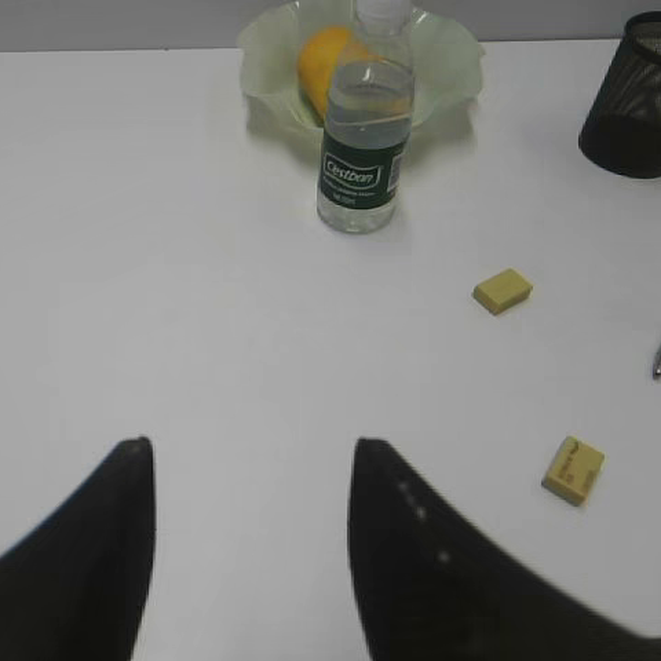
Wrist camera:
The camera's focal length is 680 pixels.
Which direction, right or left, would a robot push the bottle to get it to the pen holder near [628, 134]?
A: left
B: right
B
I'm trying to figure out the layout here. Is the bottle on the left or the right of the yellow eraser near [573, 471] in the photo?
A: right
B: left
B
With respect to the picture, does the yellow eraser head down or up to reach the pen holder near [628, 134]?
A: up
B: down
A
